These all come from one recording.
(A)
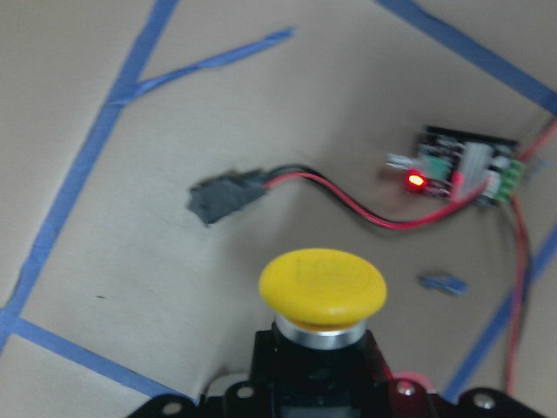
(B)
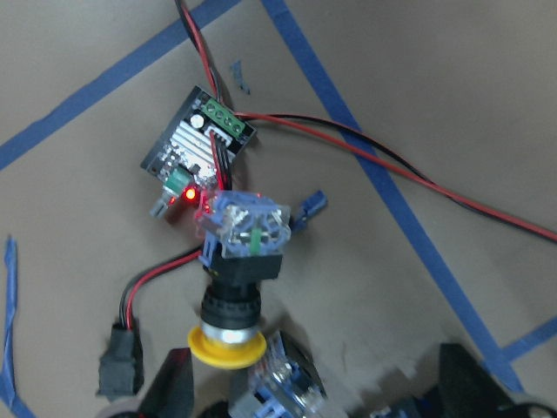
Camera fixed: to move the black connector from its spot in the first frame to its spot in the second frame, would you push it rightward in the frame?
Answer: No
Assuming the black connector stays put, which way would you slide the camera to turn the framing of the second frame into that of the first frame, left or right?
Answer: Left
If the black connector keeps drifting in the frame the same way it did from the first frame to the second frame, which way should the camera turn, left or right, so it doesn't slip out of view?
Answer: Left
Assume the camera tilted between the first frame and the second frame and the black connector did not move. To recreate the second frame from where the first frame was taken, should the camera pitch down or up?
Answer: Up
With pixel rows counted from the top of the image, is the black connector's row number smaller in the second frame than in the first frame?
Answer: No
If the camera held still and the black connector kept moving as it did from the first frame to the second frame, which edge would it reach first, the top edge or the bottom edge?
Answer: The bottom edge
